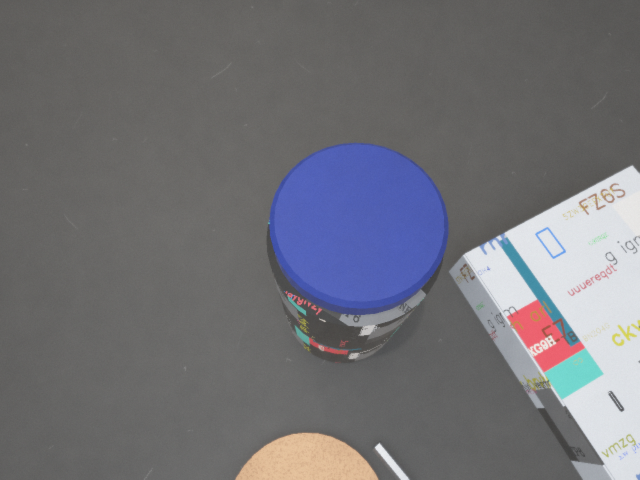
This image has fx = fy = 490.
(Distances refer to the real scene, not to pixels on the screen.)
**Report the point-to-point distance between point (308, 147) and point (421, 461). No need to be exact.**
22 centimeters.

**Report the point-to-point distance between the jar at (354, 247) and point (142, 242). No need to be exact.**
21 centimeters.

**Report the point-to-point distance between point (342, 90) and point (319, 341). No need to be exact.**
21 centimeters.

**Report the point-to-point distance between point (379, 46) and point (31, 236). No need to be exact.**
29 centimeters.

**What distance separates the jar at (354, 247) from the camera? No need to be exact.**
17 centimeters.

